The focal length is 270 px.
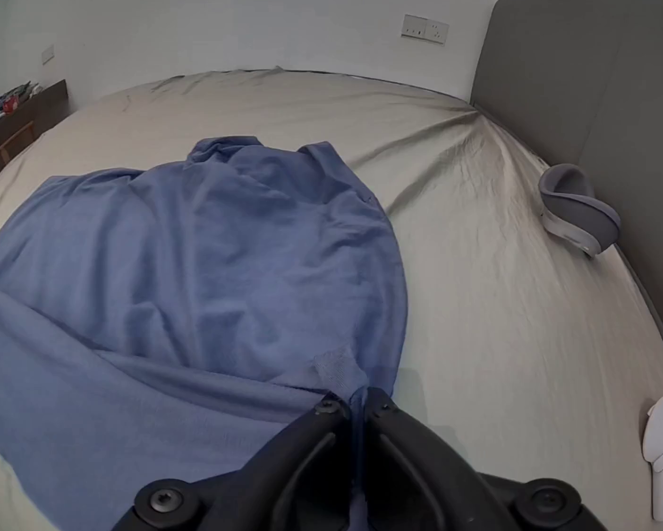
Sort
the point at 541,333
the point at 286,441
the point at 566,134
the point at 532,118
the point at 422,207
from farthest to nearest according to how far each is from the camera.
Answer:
the point at 532,118 > the point at 566,134 > the point at 422,207 > the point at 541,333 > the point at 286,441

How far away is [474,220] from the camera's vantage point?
0.877 ft

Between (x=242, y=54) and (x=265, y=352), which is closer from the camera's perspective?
(x=265, y=352)

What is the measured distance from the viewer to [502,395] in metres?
0.139

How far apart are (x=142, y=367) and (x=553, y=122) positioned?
0.775 m

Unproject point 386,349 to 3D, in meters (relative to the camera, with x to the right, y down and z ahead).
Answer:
(0.032, 0.050, 0.151)

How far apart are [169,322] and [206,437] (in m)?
0.077

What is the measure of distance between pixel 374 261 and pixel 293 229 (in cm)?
7.0

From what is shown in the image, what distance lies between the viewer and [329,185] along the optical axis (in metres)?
0.234

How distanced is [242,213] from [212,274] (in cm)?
6.1

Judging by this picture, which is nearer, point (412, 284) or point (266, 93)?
point (412, 284)

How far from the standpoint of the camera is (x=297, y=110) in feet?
1.598

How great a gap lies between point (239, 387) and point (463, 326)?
6.09 inches

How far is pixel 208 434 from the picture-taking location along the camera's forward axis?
0.115m

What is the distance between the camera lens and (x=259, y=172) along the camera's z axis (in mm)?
231

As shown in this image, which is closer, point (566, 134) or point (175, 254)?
point (175, 254)

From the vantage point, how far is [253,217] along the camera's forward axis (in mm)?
213

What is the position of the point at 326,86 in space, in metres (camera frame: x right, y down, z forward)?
(-0.027, -0.537, 0.694)

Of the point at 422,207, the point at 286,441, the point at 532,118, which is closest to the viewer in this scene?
the point at 286,441

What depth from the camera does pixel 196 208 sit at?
20.6 cm

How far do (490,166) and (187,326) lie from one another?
480 millimetres

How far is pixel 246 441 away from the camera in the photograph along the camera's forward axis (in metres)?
0.114

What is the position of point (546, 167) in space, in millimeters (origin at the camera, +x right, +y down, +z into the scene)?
(471, -227, 441)
